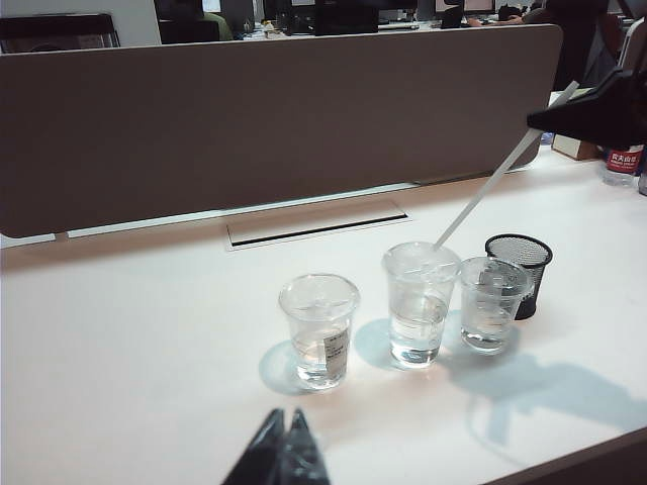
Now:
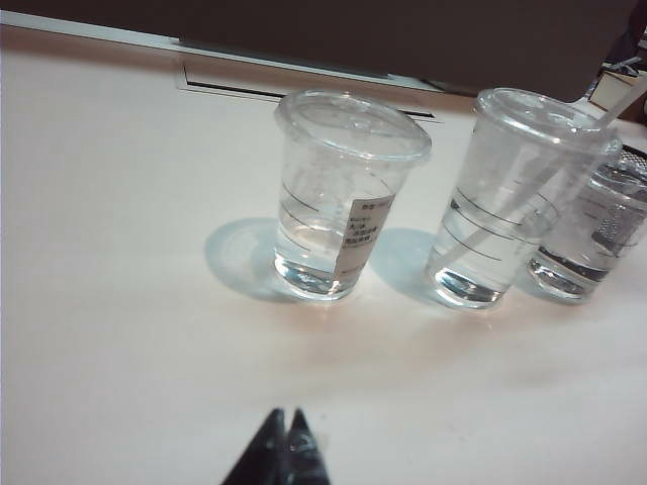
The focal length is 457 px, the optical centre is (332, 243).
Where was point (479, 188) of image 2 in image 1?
[398, 305]
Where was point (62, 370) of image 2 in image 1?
[202, 453]
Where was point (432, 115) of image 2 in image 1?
[406, 215]
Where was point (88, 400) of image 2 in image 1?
[217, 465]
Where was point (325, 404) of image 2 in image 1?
[330, 448]
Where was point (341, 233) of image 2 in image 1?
[324, 353]
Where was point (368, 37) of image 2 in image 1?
[348, 170]
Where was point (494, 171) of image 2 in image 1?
[400, 300]
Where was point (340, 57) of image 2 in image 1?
[332, 187]
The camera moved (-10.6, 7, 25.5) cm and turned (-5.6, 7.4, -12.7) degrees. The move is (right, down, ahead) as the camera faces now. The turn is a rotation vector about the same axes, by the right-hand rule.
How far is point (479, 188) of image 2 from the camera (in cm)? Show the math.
In image 1: (398, 305)
Lens distortion: small
Without the rotation = (398, 305) rotated by (5.6, -7.4, 12.7) degrees = (329, 266)
Parallax in x = 329 - 479 = -150 px
Pixels from centre = 329 - 332 = -3 px
Depth = (focal length * move right - pixels from centre * move ahead) / parallax = (457 * (-10.6) - (-3) * 25.5) / (-150) = (-4844.2 - (-76.5)) / (-150) = -4767.7 / (-150) = 31.8 cm
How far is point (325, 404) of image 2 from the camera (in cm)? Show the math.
In image 1: (330, 448)
Lens distortion: small
Without the rotation = (330, 448) rotated by (5.6, -7.4, 12.7) degrees = (233, 388)
Parallax in x = 233 - 325 = -92 px
Pixels from centre = 233 - 332 = -99 px
Depth = (focal length * move right - pixels from centre * move ahead) / parallax = (457 * (-10.6) - (-99) * 25.5) / (-92) = (-4844.2 - (-2524.5)) / (-92) = -2319.7 / (-92) = 25.2 cm
